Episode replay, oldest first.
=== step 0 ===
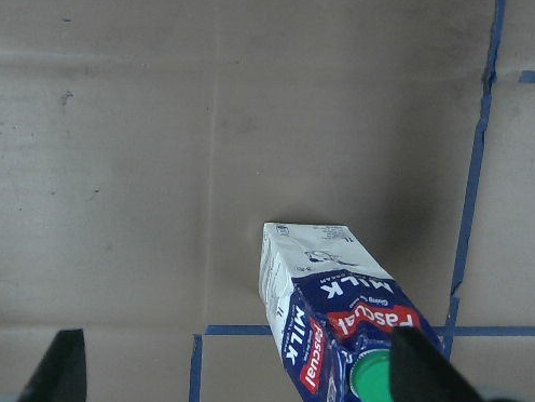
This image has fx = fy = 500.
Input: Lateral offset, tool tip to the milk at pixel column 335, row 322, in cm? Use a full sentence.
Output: The lateral move that lines the hand up with the milk at pixel column 335, row 322 is 6.6 centimeters to the right.
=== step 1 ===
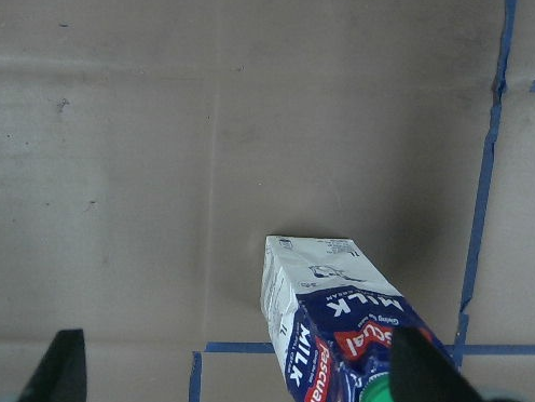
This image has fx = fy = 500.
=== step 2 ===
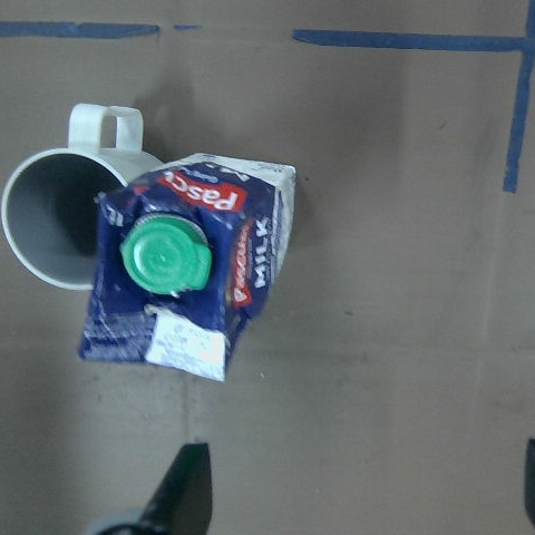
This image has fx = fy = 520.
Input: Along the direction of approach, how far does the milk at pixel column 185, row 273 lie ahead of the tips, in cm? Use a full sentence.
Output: Looking down the gripper's axis, the fingertips are behind the milk at pixel column 185, row 273 by 5.9 centimeters.
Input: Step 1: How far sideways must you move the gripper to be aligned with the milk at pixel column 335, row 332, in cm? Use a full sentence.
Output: Centering the tool tip on the milk at pixel column 335, row 332 calls for a sideways translation of 6.4 centimeters to the right.
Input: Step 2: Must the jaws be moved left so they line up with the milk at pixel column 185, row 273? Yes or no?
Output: Yes.
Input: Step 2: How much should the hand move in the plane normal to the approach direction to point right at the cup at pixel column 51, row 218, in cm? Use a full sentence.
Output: Pointing the fingers straight at the cup at pixel column 51, row 218 calls for a shift of 19.1 centimeters to the left and 7.4 centimeters up.
